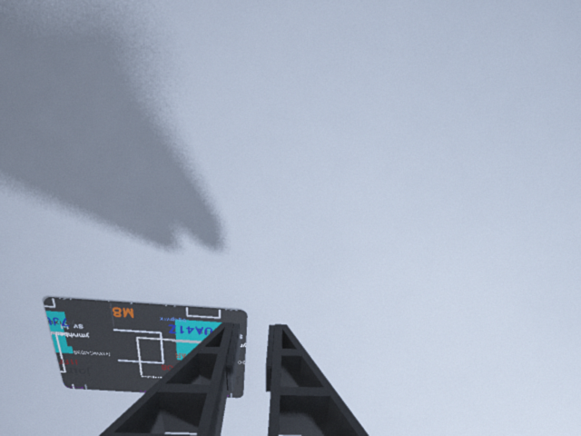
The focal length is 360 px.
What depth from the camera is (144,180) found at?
0.433 feet

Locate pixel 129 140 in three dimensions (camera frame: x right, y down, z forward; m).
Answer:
(-0.056, -0.027, 0.126)

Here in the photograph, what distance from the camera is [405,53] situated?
0.376ft

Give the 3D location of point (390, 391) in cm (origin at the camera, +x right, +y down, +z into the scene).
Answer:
(4.9, 8.5, 17.9)

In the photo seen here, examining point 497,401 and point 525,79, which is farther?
point 497,401

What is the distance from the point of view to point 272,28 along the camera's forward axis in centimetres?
11.1

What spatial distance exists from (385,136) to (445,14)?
0.040 metres

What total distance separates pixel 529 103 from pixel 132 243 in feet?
0.495

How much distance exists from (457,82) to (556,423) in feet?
0.615

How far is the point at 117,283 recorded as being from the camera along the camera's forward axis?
0.151 m

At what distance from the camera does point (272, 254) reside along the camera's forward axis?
0.478 ft

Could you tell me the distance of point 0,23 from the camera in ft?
0.362

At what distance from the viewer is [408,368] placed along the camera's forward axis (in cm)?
17.3

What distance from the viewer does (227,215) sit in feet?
0.453

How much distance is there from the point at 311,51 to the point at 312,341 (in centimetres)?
12.0

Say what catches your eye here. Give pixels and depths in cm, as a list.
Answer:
- card [132,341]: 16.3 cm

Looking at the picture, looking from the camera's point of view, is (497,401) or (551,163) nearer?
(551,163)

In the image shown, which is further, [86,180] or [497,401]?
[497,401]
